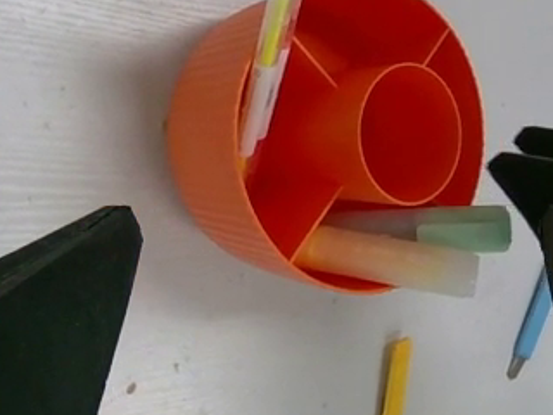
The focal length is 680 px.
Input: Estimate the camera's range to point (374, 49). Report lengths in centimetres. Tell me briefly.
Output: Point (374, 49) sits 35.1 cm from the camera.
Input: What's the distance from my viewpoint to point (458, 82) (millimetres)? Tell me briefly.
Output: Along the camera's viewing axis, point (458, 82) is 346 mm out.
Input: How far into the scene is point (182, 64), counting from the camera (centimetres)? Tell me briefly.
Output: Relative to the camera, point (182, 64) sits at a depth of 35.9 cm.
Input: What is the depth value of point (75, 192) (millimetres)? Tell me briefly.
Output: Point (75, 192) sits 336 mm from the camera.
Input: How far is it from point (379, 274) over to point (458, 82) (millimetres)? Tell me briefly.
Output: Measured in 3D, the distance from point (379, 274) to point (458, 82) is 112 mm.
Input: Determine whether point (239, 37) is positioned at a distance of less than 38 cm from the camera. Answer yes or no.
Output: yes
